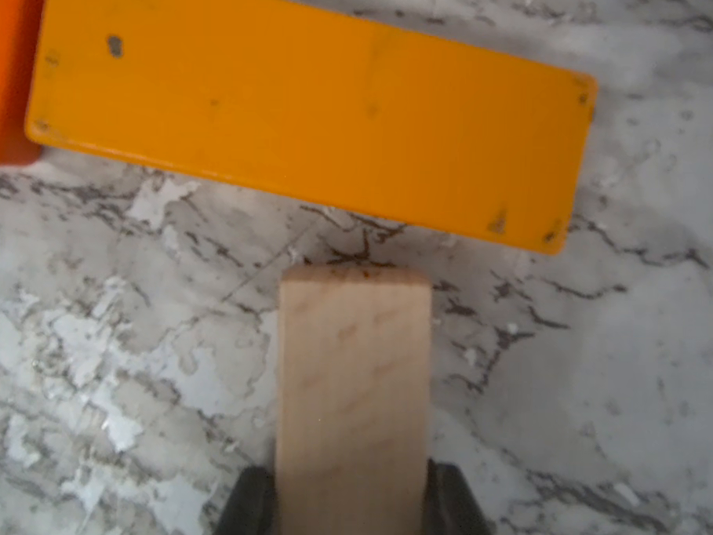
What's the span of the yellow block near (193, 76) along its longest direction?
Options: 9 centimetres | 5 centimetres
9 centimetres
